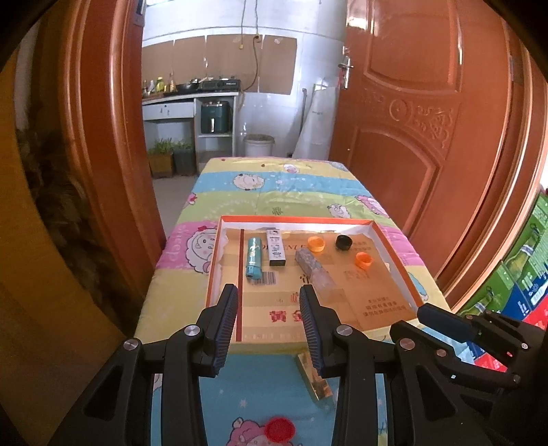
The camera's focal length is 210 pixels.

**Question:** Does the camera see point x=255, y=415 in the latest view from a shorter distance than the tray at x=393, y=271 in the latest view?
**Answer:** Yes

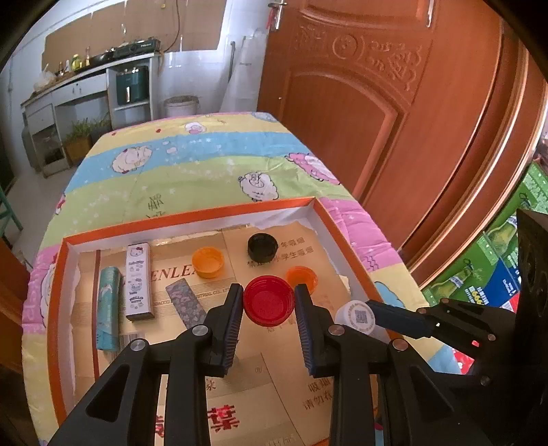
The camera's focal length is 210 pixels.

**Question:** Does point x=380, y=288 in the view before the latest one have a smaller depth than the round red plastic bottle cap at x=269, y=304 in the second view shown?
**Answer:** No

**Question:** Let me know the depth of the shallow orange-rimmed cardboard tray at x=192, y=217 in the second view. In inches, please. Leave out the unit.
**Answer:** 8.0

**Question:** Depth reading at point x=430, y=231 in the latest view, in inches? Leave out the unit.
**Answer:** 18.9

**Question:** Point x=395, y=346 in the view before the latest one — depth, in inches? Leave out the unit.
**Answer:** 2.6

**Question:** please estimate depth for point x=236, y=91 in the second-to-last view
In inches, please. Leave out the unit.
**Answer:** 53.3

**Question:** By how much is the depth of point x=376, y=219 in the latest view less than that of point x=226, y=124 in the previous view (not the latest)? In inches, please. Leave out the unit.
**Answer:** 40.6

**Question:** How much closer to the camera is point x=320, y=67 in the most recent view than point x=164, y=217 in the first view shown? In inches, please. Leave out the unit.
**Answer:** 31.0

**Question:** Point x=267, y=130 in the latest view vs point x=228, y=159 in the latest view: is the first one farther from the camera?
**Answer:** Yes

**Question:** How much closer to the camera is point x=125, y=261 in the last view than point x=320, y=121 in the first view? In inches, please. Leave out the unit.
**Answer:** 49.3

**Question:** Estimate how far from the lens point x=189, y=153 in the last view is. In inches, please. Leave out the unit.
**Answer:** 13.3

